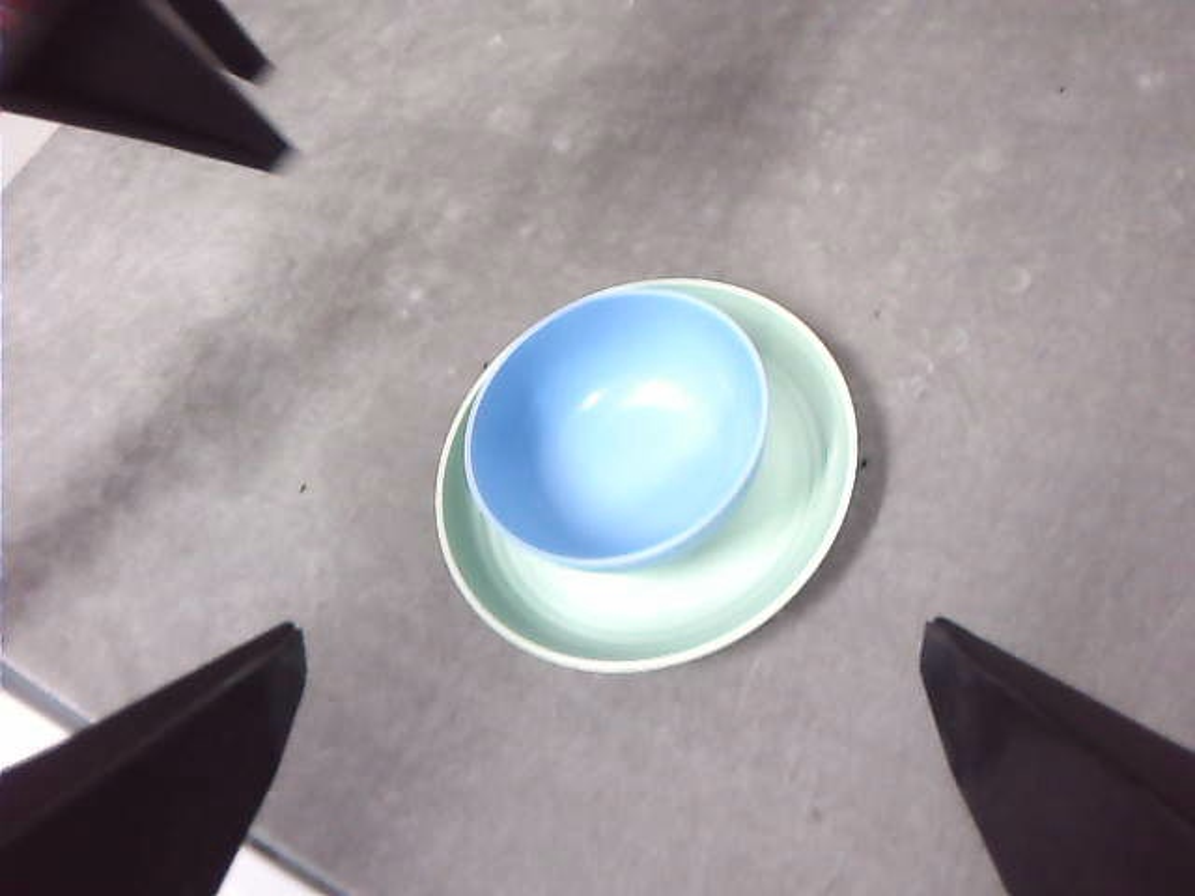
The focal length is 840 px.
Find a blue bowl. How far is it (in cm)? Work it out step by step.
Position in the image: (617, 430)
Opposite edges: (553, 556), (683, 296)
Size in the image = sqrt((683 - 553)^2 + (556 - 296)^2) = 291 px
Physical size ≈ 13.3 cm
Distance = focal length * physical size / size in the image = 840 * 13.3 / 291 = 38.4 cm
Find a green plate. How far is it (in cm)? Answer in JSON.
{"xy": [665, 615], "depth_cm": 37.0}
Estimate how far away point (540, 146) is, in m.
0.550
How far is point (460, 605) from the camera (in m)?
0.408
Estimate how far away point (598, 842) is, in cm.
33.8
